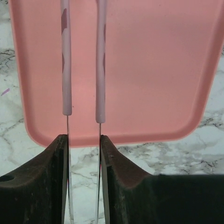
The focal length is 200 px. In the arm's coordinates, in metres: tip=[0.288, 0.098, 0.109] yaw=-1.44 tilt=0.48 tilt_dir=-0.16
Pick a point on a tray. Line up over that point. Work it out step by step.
Tray: pixel (158, 70)
Where the gripper would land: (75, 96)
Error right in the image: about 0.098 m
Error up in the image: about 0.027 m
Image right, in the arm's axes = (cos(yaw), sin(yaw)) = (cos(-1.44), sin(-1.44)) = (0.130, -0.991)
Image up, in the arm's axes = (-sin(yaw), cos(yaw)) = (0.991, 0.130)
Move = error right * image right + error up * image up = 0.098 * (0.130, -0.991) + 0.027 * (0.991, 0.130) = (0.039, -0.094) m
Target = tip + move = (0.288, 0.098) + (0.039, -0.094) = (0.327, 0.004) m
Distance to move = sqrt(0.039^2 + (-0.094)^2) = 0.102 m
Already lined up (within 0.02 m)? 0.102 >= 0.02, so no
